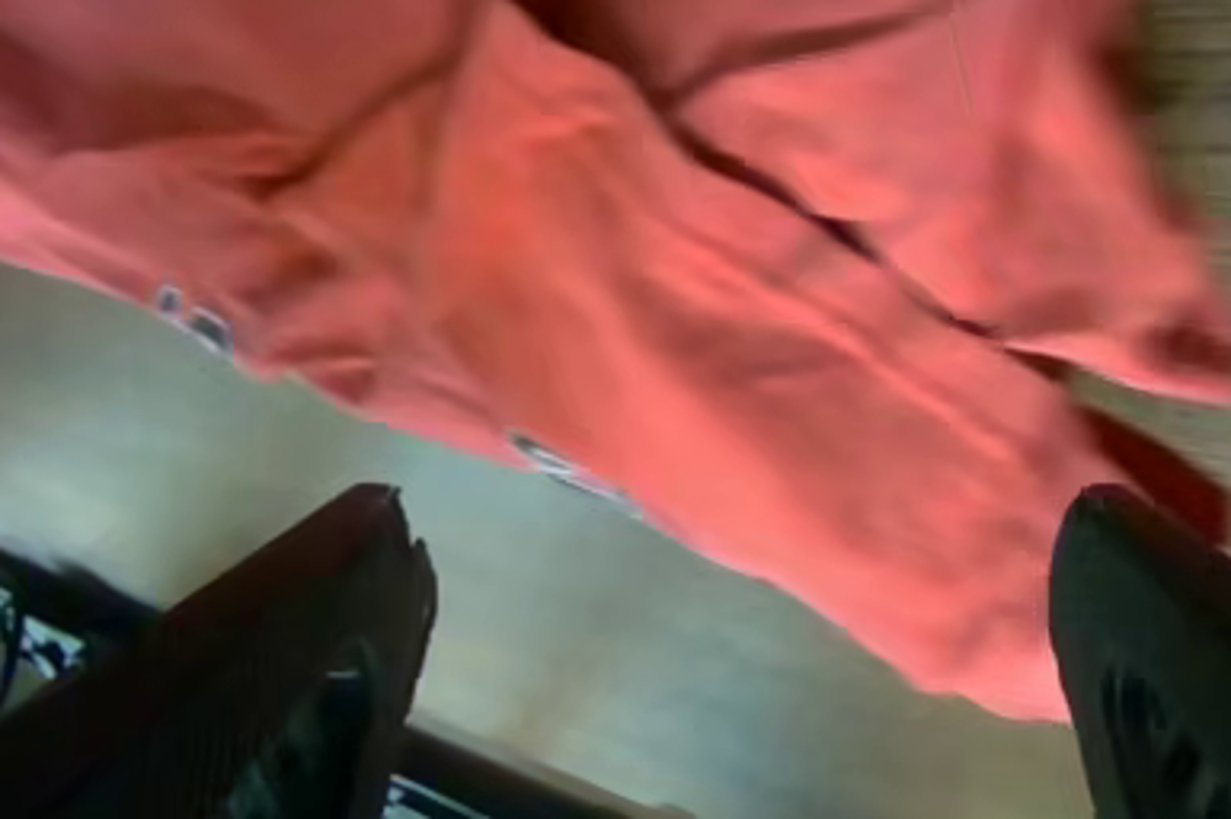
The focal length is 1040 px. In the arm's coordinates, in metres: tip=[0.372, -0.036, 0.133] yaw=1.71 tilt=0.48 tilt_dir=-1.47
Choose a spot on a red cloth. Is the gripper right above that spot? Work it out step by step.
Red cloth: at (570, 87)
Going straight down, the gripper lands at: (1044, 225)
Gap right in the picture ≈ -0.094 m
Gap up in the picture ≈ 0.019 m
Picture right, in the arm's axes = (cos(yaw), sin(yaw)) = (cos(1.71), sin(1.71)) = (-0.139, 0.990)
Picture up, in the arm's axes = (-sin(yaw), cos(yaw)) = (-0.990, -0.139)
Move = gap right * picture right + gap up * picture up = -0.094 * (-0.139, 0.990) + 0.019 * (-0.990, -0.139) = (-0.006, -0.096) m
New position = tip + move = (0.372, -0.036) + (-0.006, -0.096) = (0.366, -0.132) m
Length of the move = sqrt((-0.006)^2 + (-0.096)^2) = 0.096 m
Lined up (within 0.02 m)? 0.096 >= 0.02, so no
